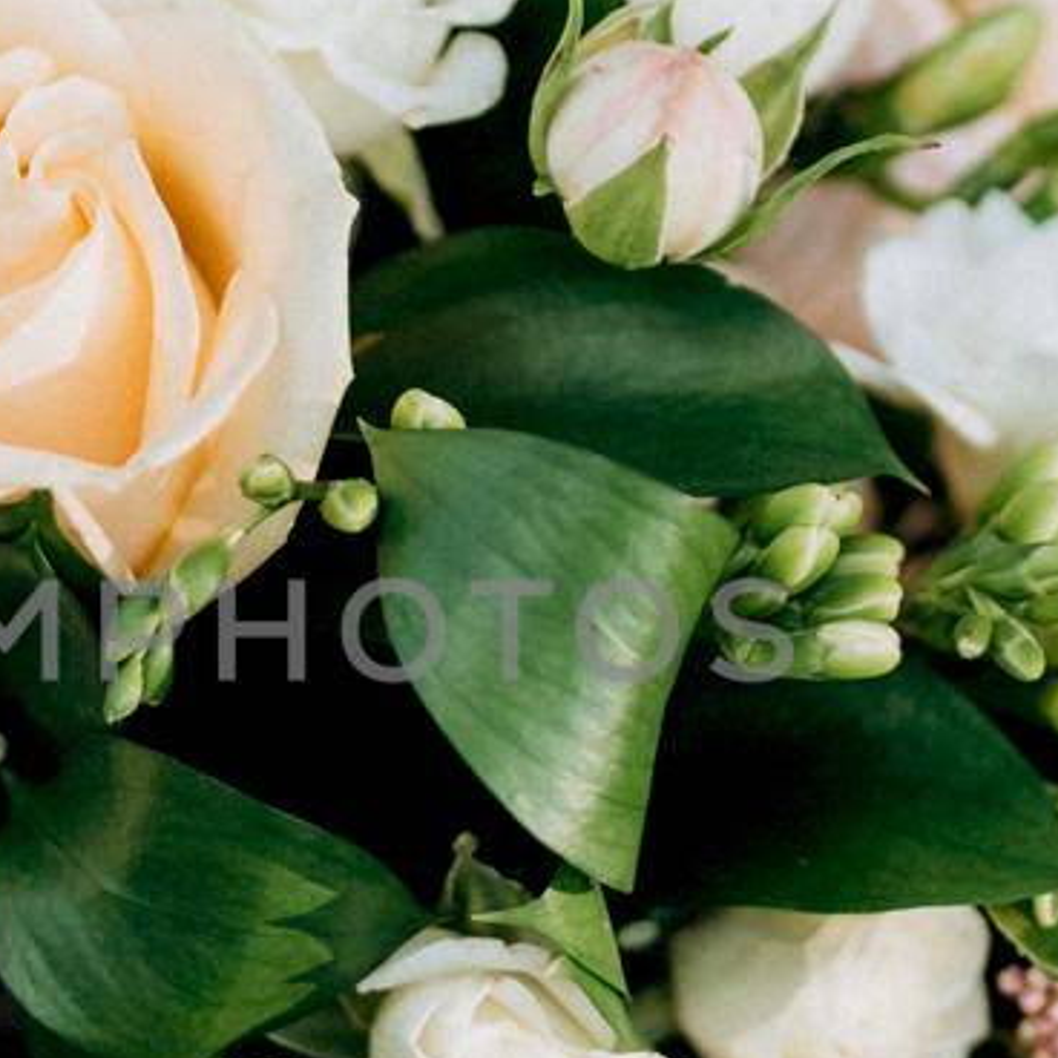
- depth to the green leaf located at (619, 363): 379 millimeters.
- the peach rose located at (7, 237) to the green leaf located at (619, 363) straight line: 62 millimeters.
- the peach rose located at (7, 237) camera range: 351 millimeters.
